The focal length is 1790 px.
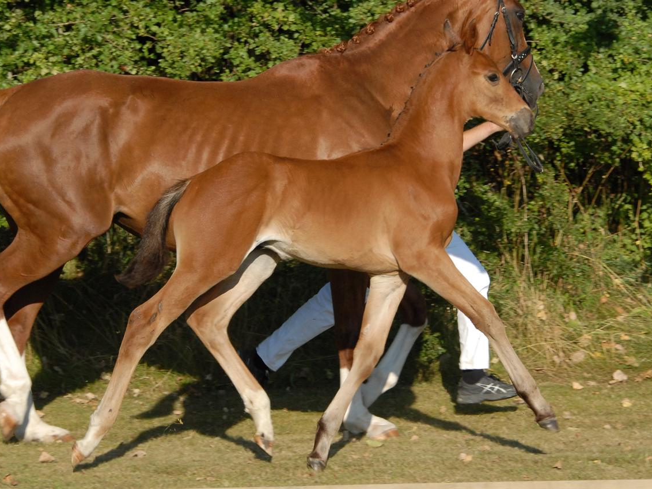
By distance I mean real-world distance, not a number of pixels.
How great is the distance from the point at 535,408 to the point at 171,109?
266 centimetres

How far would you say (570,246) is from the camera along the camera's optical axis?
1364 centimetres

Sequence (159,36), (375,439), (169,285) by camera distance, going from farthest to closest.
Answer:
(159,36) → (375,439) → (169,285)

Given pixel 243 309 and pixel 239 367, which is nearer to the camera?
pixel 239 367

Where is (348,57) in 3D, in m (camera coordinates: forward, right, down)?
(10.16, 0.13, -1.06)

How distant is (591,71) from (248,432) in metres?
4.35

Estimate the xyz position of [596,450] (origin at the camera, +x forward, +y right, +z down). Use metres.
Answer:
(8.93, 1.35, 1.03)

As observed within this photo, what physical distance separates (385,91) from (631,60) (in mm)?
3291

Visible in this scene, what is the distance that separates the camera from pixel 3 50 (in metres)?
11.4

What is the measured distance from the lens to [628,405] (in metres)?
10.6

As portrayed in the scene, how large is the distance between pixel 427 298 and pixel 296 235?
501 centimetres

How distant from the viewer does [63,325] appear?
13122 millimetres

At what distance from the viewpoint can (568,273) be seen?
522 inches

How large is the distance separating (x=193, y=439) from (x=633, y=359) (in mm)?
3694

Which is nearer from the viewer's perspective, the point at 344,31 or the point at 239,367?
the point at 239,367

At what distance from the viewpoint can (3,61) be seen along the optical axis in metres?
11.3

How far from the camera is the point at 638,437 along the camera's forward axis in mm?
9418

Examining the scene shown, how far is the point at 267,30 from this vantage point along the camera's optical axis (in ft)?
40.0

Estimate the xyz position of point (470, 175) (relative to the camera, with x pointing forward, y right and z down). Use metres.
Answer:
(13.36, 1.08, -0.52)

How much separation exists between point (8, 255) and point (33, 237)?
0.55 feet

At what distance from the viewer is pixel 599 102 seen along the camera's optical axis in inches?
481

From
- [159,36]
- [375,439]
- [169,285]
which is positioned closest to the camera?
[169,285]

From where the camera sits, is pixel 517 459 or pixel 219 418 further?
pixel 219 418
